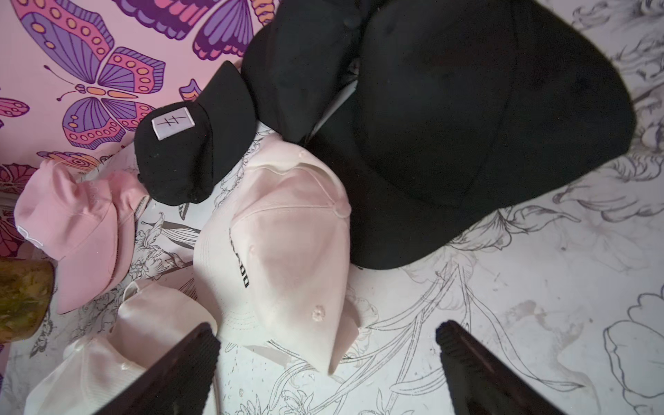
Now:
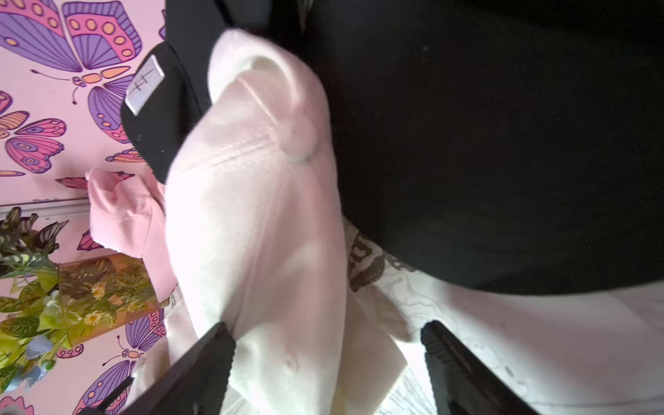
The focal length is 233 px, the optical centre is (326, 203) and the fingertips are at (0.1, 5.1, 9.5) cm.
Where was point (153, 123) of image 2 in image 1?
[174, 150]
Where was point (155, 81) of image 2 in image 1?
[185, 125]
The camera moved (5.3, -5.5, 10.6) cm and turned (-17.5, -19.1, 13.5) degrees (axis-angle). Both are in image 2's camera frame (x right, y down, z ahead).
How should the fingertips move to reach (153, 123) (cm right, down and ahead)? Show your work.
Match in image 1: (174, 150)
Lens distortion: small
Corrected for the turn = (174, 150) rotated by (17.5, 19.1, -13.5) degrees = (244, 110)
Shift in x = 244 - 153 = 91 px
Pixels from centre = 244 - 326 = -82 px
Depth = (focal length * move right - pixels from centre * move ahead) / shift = (233 * 5.3 - (-82) * 10.6) / 91 = (1234.9 - (-869.2)) / 91 = 2104.1 / 91 = 23.1 cm
Right of the camera: about -17.2 cm
Down from the camera: about -7.4 cm
Offset = (right, down, depth) - fingertips = (-17.2, -7.4, 23.1) - (0.1, 5.1, 9.5) = (-17.3, -12.5, 13.6) cm
Between the fingers? no
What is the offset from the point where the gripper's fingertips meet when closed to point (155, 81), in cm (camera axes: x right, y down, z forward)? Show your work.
Match in image 1: (185, 125)
Lens distortion: small
Corrected for the turn = (185, 125) rotated by (17.5, 19.1, -13.5) degrees = (244, 82)
Shift in x = 244 - 155 = 89 px
Pixels from centre = 244 - 326 = -82 px
Depth = (focal length * move right - pixels from centre * move ahead) / shift = (233 * 5.3 - (-82) * 10.6) / 89 = (1234.9 - (-869.2)) / 89 = 2104.1 / 89 = 23.6 cm
Right of the camera: about -17.3 cm
Down from the camera: about -11.6 cm
Offset = (right, down, depth) - fingertips = (-17.3, -11.6, 23.6) - (0.1, 5.1, 9.5) = (-17.4, -16.7, 14.1) cm
Between the fingers? no
